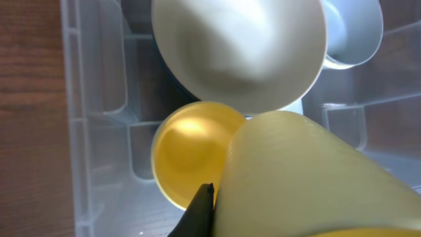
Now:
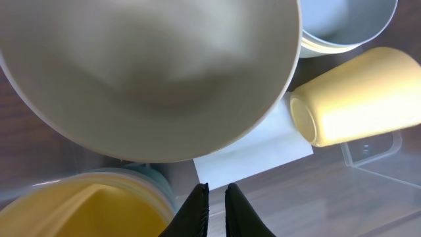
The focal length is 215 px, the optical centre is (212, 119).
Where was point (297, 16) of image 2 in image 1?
[322, 39]
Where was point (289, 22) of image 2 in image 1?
[316, 42]
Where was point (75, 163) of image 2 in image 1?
[136, 112]
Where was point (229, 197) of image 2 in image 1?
on the gripper
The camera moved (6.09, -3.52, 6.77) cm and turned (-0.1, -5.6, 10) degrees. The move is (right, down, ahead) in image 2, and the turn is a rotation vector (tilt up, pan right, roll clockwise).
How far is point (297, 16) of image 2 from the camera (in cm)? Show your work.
Same point in image 1: (322, 39)
Lens distortion: small
With the camera's turn undone = (322, 39) rotated by (0.1, 5.6, -10) degrees = (333, 13)
Parallax in x = 333 - 297 = 36 px
Pixels from centre = 333 - 212 = 121 px
Depth = (focal length × move right - pixels from centre × move ahead) / parallax = (215 × 6.09 - 121 × 6.77) / 36 = (1309.35 - 819.17) / 36 = 490.18 / 36 = 13.6 cm
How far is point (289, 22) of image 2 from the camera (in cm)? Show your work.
Same point in image 1: (316, 42)
Lens distortion: small
With the camera's turn undone = (316, 42) rotated by (0.1, 5.6, -10) degrees = (327, 18)
Parallax in x = 327 - 289 = 38 px
Pixels from centre = 327 - 212 = 115 px
Depth = (focal length × move right - pixels from centre × move ahead) / parallax = (215 × 6.09 - 115 × 6.77) / 38 = (1309.35 - 778.55) / 38 = 530.8 / 38 = 14.0 cm
